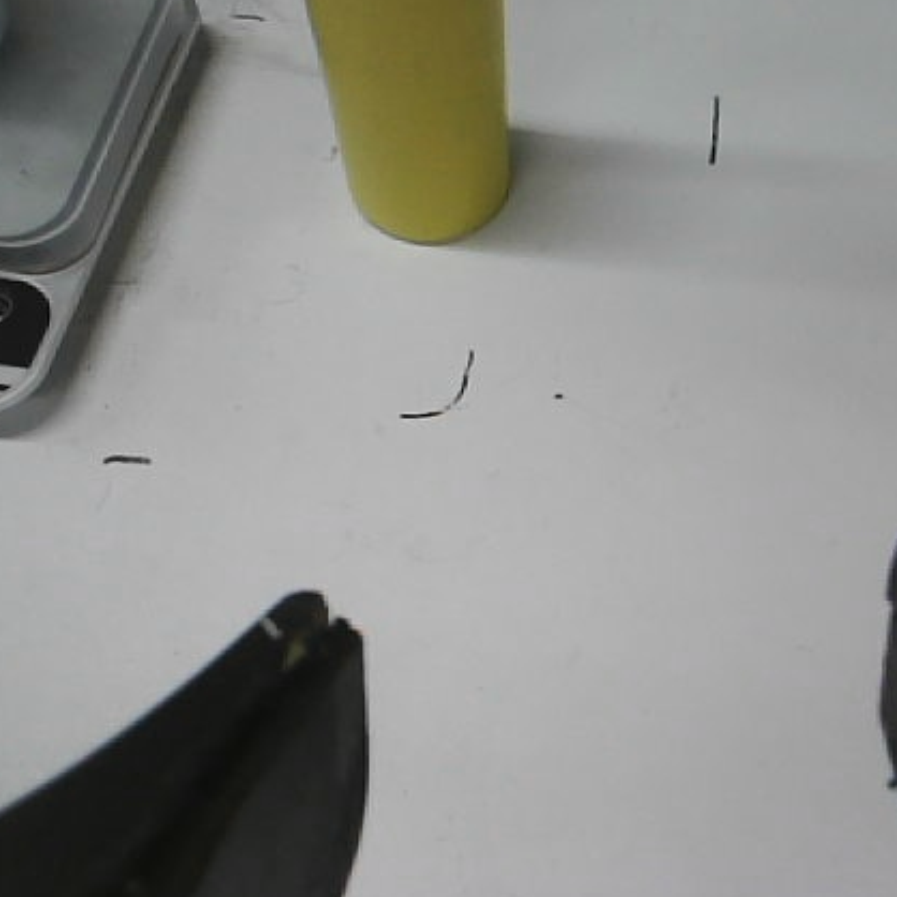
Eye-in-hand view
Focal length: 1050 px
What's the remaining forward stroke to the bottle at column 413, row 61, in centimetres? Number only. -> 24.6
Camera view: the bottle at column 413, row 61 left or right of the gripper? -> left
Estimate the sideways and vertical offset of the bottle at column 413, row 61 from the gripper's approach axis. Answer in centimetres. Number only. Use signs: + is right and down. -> (-6.2, -4.5)
